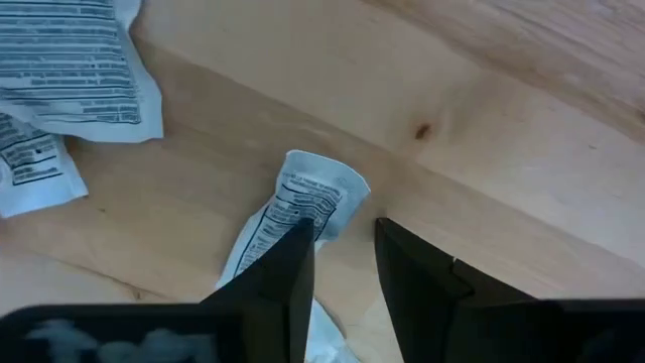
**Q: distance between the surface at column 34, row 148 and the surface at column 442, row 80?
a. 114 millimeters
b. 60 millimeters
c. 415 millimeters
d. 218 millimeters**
a

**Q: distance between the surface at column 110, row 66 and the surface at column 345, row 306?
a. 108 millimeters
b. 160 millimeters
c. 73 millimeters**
a

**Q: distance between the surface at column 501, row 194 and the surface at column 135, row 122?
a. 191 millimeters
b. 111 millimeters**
b

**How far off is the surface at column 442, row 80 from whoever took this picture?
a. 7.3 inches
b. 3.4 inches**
b

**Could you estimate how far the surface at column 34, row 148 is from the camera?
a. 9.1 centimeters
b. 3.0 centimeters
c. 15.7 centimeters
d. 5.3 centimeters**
a

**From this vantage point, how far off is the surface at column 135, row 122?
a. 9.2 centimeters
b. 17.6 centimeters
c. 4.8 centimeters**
a

